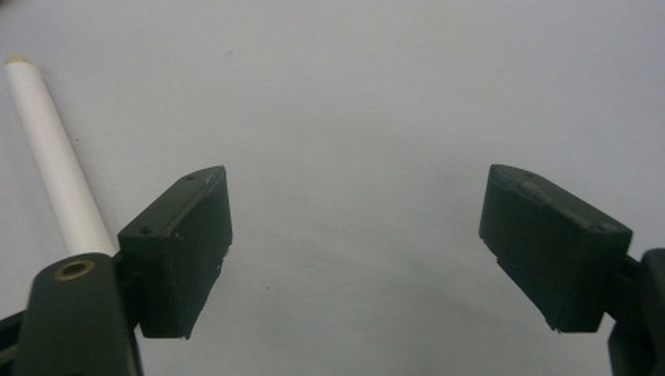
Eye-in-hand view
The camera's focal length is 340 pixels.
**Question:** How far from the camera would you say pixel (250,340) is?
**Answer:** 10.9 centimeters.

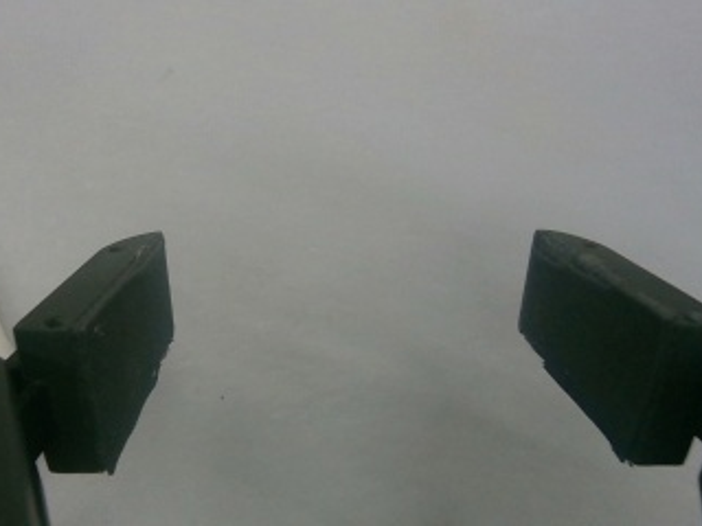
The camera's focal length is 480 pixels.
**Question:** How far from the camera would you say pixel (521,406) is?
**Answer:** 12.3 centimeters.

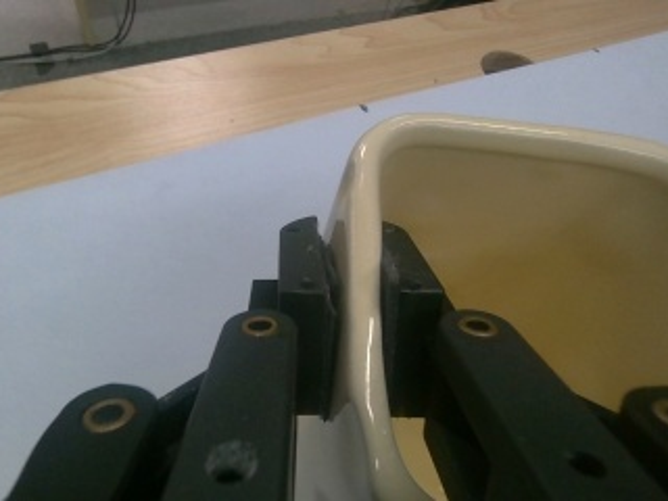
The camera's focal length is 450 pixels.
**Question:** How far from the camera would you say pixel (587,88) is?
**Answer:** 31.8 centimeters.

